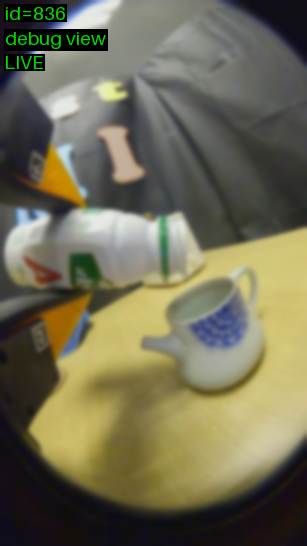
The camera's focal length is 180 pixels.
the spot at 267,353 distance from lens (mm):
110
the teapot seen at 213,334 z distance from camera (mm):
102
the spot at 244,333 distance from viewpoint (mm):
103
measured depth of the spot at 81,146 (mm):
502
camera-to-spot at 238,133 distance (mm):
439
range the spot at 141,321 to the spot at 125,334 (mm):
49
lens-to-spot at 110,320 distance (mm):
484
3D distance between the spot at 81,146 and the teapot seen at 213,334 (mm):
761
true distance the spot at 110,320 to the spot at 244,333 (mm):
447
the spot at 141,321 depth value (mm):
378
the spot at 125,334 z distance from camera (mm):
352
